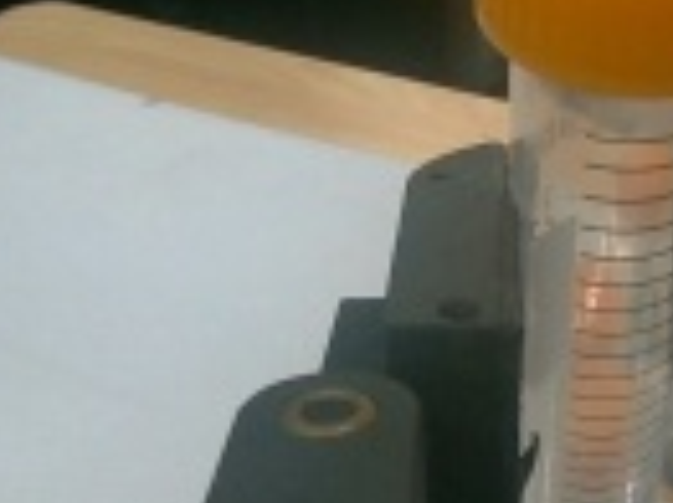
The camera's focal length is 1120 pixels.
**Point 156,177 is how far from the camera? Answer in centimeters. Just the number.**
49.5

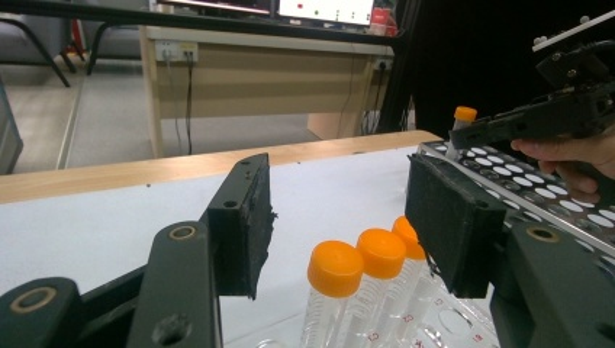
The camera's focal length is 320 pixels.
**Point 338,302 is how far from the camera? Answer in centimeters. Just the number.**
12.3

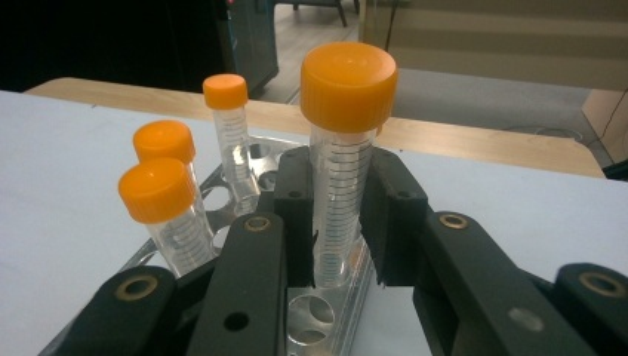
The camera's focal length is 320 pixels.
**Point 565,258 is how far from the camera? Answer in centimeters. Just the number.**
22.7

